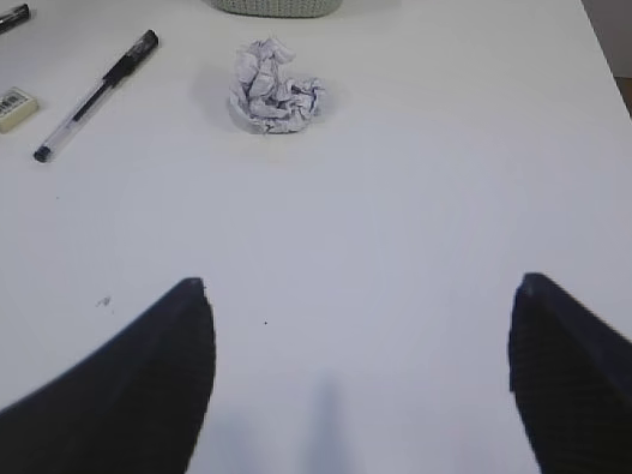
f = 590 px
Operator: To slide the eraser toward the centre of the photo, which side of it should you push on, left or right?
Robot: left
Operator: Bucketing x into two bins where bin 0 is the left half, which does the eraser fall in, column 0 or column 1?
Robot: column 0
